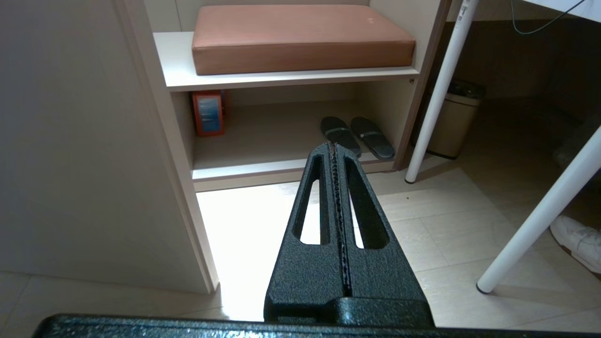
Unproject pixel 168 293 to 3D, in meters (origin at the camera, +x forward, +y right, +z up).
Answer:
(0.841, -0.371, -0.338)

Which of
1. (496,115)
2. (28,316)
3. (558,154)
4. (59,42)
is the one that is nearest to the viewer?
(59,42)

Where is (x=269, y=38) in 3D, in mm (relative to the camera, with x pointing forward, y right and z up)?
(925, -101, 404)

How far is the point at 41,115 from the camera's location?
48.7 cm

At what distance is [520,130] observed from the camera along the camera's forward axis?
1.528m

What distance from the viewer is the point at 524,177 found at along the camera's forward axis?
4.158 feet

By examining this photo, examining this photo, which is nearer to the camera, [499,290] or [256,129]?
[499,290]

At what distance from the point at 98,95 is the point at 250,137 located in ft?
2.806

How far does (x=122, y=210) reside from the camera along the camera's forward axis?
62.3cm

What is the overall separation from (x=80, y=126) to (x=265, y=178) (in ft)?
2.374

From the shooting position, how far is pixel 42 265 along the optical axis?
80.5 cm

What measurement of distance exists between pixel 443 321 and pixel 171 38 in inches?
50.10

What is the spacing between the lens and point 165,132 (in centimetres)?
50.2

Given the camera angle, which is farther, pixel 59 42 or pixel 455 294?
pixel 455 294

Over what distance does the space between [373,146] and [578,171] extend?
71.5 centimetres

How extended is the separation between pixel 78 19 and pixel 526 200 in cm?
141.4

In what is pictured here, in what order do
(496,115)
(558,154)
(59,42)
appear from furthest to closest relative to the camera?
(496,115)
(558,154)
(59,42)

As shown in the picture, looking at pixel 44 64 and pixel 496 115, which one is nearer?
pixel 44 64

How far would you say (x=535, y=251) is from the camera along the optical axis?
991mm

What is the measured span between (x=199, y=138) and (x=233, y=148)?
16.3 centimetres

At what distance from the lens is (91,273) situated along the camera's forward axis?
2.665ft

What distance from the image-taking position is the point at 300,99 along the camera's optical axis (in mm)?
1525

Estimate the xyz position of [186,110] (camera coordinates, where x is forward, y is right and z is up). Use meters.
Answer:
(1.156, -0.442, 0.230)
